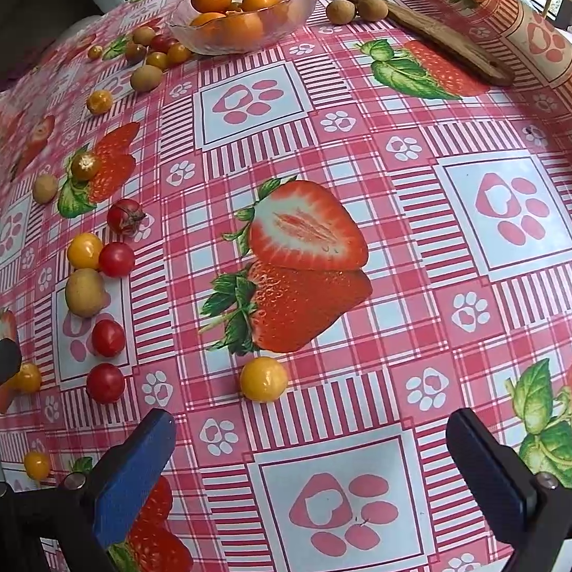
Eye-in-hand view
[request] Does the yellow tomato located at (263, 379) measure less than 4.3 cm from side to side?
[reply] Yes
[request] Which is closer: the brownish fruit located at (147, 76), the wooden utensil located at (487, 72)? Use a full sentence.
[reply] Of the two, the brownish fruit located at (147, 76) and the wooden utensil located at (487, 72), the one nearest the camera is the wooden utensil.
